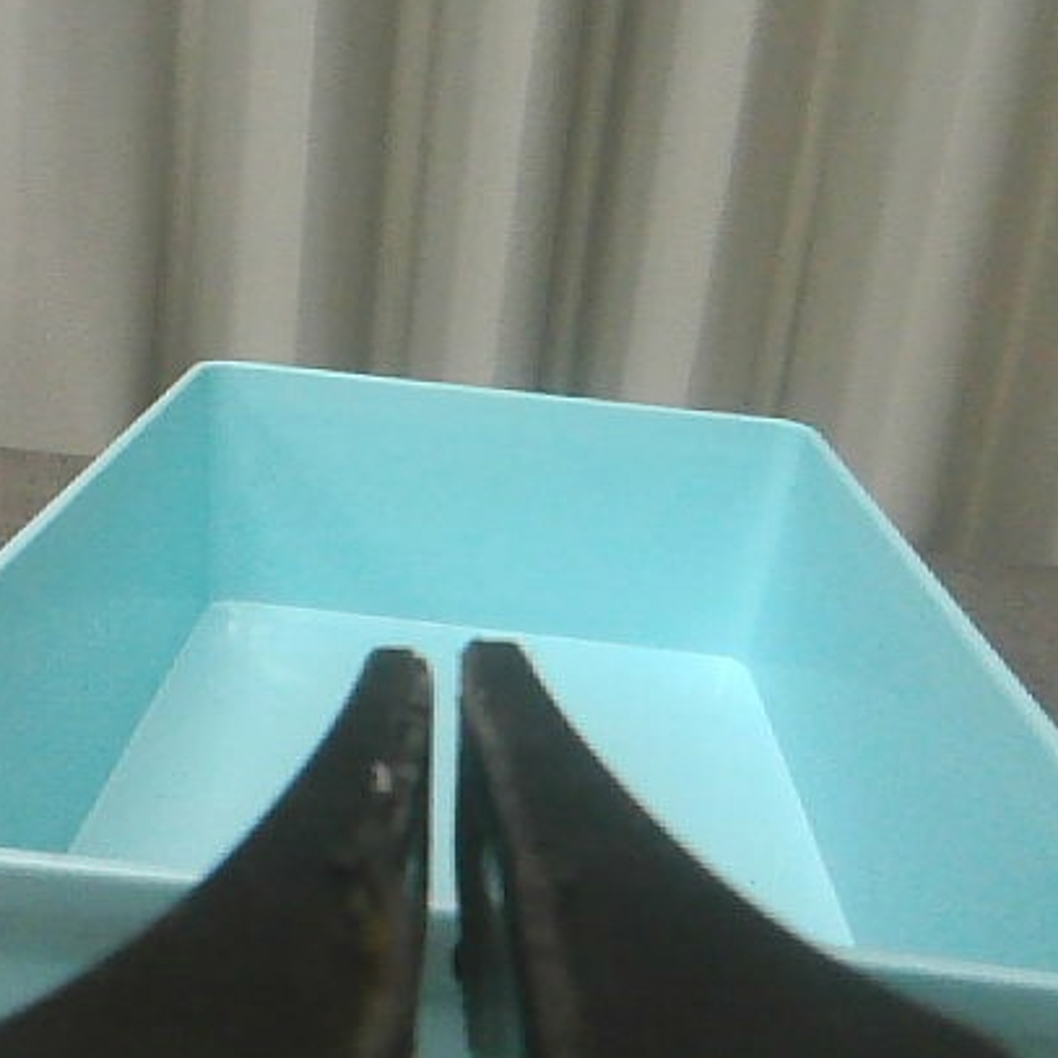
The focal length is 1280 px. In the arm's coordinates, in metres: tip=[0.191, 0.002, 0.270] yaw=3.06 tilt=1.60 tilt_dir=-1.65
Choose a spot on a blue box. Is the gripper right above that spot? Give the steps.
Blue box: pixel (45, 765)
Spot straight below the gripper: below the picture
Gap right in the picture: about -0.081 m
Gap up in the picture: about 0.194 m
Picture right, in the arm's axes = (cos(yaw), sin(yaw)) = (cos(3.06), sin(3.06)) = (-0.997, 0.082)
Picture up, in the arm's axes = (-sin(yaw), cos(yaw)) = (-0.082, -0.997)
Move = gap right * picture right + gap up * picture up = -0.081 * (-0.997, 0.082) + 0.194 * (-0.082, -0.997) = (0.065, -0.200) m
New position = tip + move = (0.191, 0.002) + (0.065, -0.200) = (0.256, -0.198) m
Distance to move = sqrt(0.065^2 + (-0.200)^2) = 0.210 m
Lined up (within 0.02 m)? 0.210 >= 0.02, so no
